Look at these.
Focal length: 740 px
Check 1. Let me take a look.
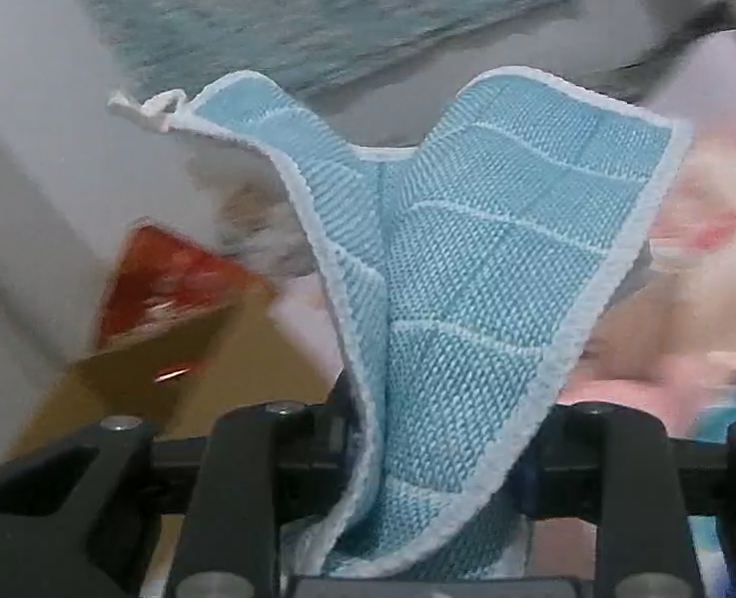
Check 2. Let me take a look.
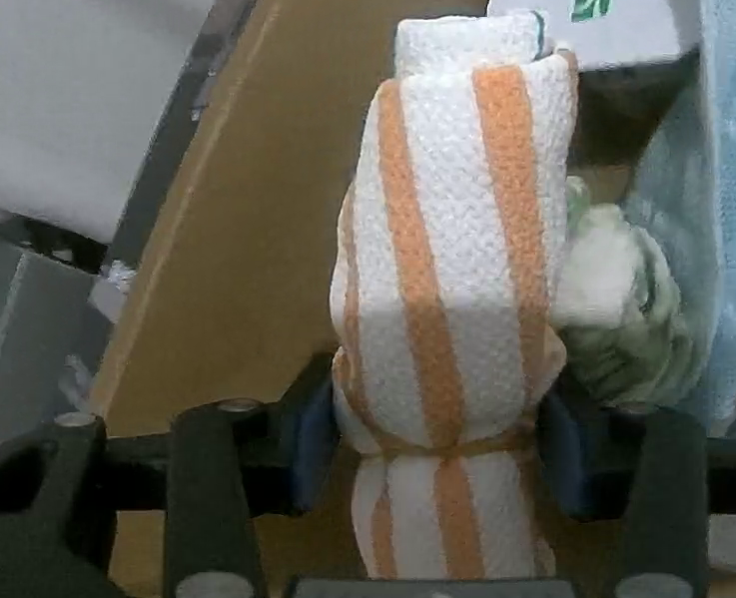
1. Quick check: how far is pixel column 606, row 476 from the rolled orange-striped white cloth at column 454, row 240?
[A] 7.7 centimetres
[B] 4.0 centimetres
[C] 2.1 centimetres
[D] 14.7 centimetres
B
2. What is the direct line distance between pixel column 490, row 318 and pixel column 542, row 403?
1.8 centimetres
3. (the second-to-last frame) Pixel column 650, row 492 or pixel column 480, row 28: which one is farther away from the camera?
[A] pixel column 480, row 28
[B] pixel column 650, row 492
A
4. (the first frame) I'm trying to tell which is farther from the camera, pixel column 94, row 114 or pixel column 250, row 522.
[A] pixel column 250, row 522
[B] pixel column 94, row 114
B
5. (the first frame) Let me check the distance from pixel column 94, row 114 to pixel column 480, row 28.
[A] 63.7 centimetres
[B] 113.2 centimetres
B
